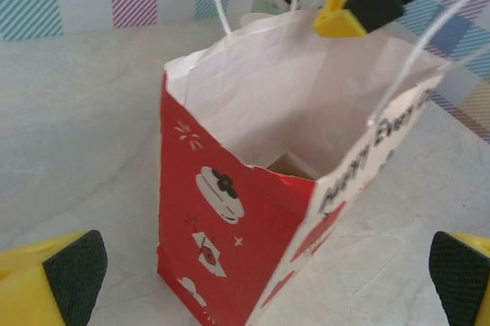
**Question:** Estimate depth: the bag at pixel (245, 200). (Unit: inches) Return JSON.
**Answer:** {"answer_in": 7.1}

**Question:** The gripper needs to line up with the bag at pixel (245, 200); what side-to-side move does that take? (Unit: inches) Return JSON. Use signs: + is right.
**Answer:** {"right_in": -0.5}

